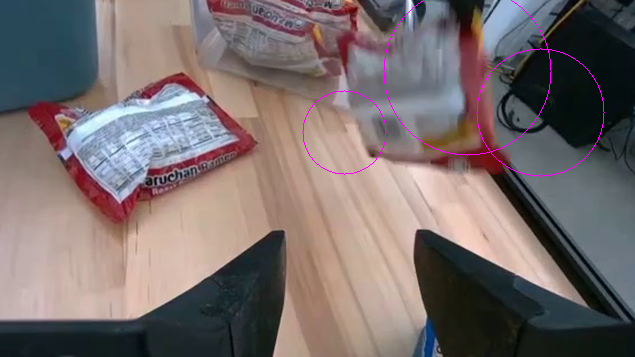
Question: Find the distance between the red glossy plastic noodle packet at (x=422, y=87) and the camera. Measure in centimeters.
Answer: 24.3 cm

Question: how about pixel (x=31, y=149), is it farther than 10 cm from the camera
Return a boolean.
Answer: true

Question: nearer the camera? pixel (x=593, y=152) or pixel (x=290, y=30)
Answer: pixel (x=290, y=30)

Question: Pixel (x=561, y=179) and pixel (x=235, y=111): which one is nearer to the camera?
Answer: pixel (x=235, y=111)

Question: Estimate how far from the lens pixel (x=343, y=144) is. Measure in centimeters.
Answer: 39.9 cm

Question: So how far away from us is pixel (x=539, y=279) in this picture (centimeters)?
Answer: 34.8 cm

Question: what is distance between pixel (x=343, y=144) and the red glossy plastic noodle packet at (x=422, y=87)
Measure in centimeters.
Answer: 16.3 cm

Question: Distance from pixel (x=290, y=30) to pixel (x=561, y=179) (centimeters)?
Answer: 195.8 cm

